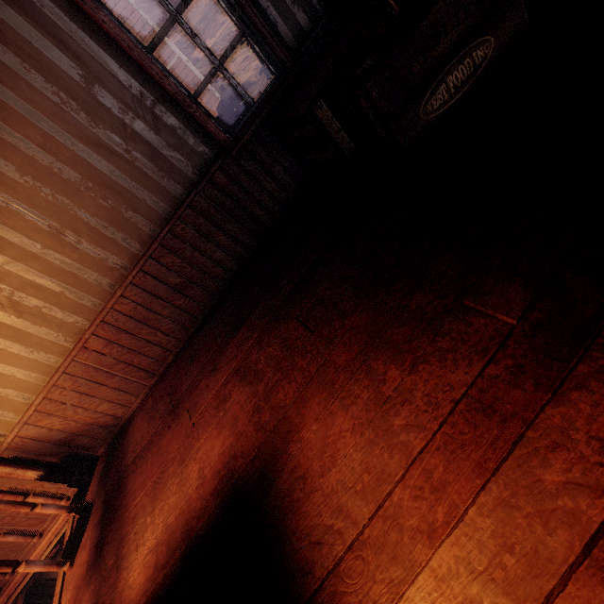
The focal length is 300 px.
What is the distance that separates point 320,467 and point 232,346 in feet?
4.53

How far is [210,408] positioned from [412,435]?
1.65m

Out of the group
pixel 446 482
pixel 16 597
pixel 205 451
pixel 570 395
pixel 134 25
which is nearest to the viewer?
pixel 570 395

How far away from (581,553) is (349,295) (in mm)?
1421

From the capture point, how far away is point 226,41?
1463 inches

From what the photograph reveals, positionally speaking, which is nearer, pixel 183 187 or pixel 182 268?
pixel 183 187

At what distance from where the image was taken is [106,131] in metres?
2.48

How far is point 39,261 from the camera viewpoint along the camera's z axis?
8.43 ft

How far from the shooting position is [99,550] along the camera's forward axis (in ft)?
7.97

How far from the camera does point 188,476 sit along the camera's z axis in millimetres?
2143

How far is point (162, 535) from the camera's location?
2008 mm

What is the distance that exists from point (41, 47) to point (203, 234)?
1.69m

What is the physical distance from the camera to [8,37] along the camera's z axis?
207 cm

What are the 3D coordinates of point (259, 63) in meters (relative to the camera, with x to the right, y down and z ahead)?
(-4.19, -23.24, 29.45)

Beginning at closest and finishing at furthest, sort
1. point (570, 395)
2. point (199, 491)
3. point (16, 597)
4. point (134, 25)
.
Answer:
point (570, 395) < point (199, 491) < point (16, 597) < point (134, 25)

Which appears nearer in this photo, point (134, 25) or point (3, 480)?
point (3, 480)

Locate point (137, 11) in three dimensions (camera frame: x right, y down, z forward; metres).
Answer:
(-5.82, -10.26, 10.67)

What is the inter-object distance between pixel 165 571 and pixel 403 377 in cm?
187

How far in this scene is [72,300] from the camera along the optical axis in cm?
278

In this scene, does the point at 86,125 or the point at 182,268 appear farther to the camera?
the point at 182,268

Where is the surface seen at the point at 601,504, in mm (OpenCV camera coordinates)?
(822, 555, 828)

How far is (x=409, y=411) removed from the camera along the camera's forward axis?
1.33 metres

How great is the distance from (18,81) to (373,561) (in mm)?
3588
